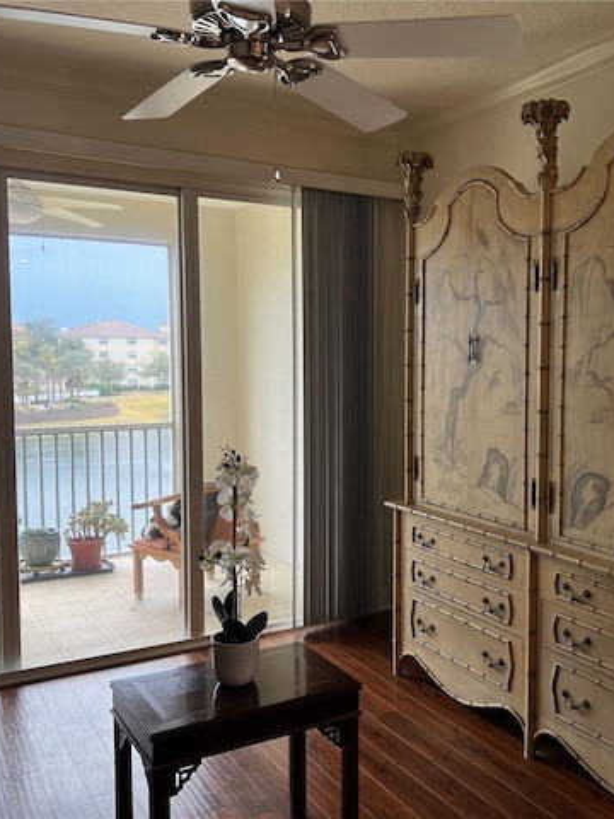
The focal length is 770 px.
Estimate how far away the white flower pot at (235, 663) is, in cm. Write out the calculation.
Edges: (235, 642), (235, 687)
Actual span ~ 12.9 cm
Span in the image = 687 - 642 = 45 px
Depth = focal length * actual span / span in the image = 770 * 12.9 / 45 = 220.7 cm
